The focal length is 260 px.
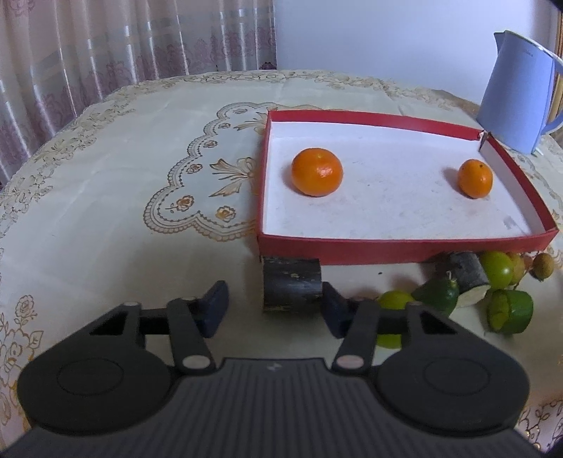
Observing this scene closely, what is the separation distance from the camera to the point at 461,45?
26.69 inches

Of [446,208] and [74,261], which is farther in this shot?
[446,208]

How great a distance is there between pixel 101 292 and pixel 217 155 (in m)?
0.186

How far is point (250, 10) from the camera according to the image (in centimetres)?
89.4

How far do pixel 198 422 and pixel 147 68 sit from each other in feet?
3.231

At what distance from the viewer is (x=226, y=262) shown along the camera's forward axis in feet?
0.602

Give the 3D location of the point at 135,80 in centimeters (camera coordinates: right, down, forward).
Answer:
(-44.9, -46.3, 67.5)

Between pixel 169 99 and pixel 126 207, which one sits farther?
pixel 169 99

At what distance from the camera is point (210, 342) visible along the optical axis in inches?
5.62

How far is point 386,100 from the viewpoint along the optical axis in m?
0.406

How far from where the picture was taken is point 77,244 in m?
0.196

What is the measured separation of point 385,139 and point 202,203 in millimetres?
224

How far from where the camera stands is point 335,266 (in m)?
0.178

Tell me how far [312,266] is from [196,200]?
0.134 metres

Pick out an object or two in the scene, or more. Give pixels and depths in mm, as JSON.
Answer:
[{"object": "white floor", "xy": [400, 214], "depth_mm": 209}]

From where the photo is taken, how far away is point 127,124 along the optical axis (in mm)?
371

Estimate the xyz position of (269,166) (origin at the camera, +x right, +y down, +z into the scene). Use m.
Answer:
(-0.004, -0.055, 0.256)

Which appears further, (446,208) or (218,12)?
(218,12)
